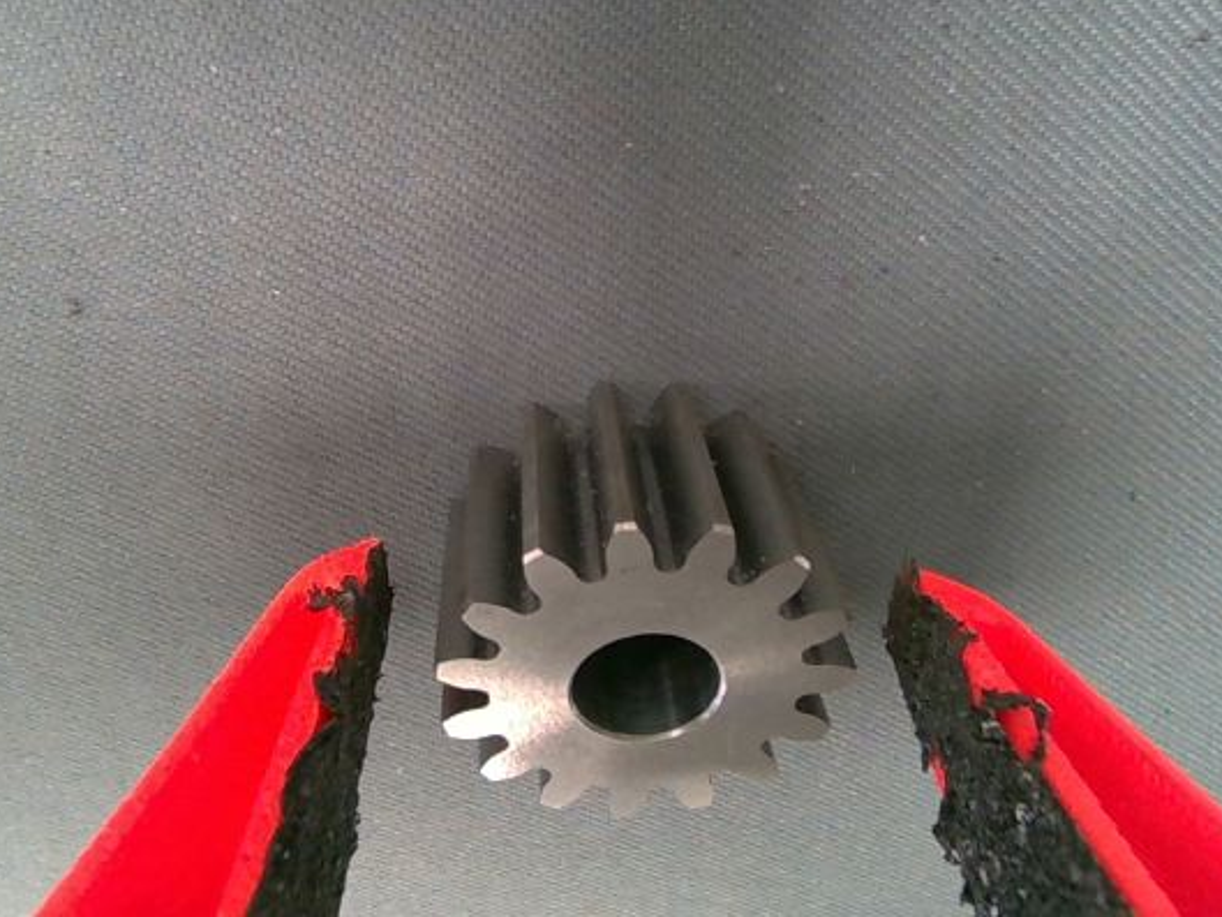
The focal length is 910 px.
estimated width of the small gear:
3.8 cm
depth at the small gear:
8.2 cm
